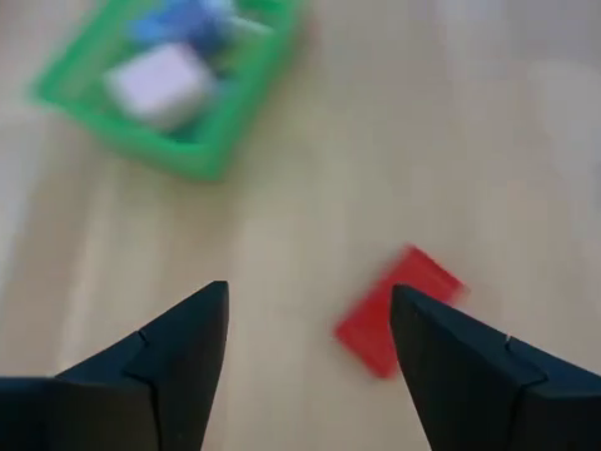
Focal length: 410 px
The z-distance from the camera to the red block at pixel x=369, y=323 is 200 mm.
The z-distance from the camera to the surface at x=253, y=212 is 244 mm.
The z-distance from the camera to the surface at x=165, y=57 is 220 mm.
The z-distance from the camera to the surface at x=441, y=80 is 283 mm.
The z-distance from the camera to the surface at x=428, y=307 is 90 mm.
The z-distance from the camera to the surface at x=522, y=311 is 216 mm.
Judging by eye, the surface at x=33, y=241 is 239 mm from the camera.
From where the picture was taken, the surface at x=313, y=276 is about 226 mm away.
